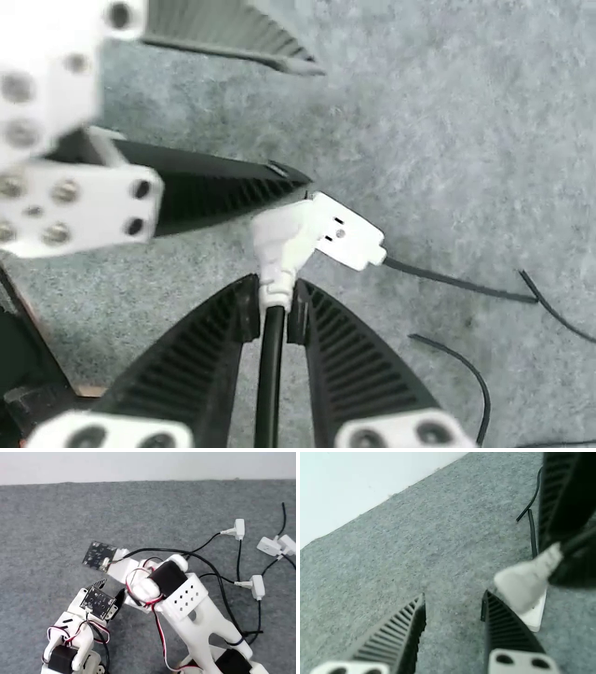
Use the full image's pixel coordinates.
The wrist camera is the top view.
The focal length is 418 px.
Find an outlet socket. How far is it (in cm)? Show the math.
Position in the image: (352, 237)
Edges: (329, 256), (356, 213)
Size in pixels = √((356 − 329)² + (256 − 213)²) = 51 px
Physical size ≈ 3.0 cm
Depth = focal length × physical size ÷ size in pixels = 418 × 3.0 ÷ 51 = 24.6 cm
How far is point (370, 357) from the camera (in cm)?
9.4
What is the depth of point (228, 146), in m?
0.251
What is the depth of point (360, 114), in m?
0.260
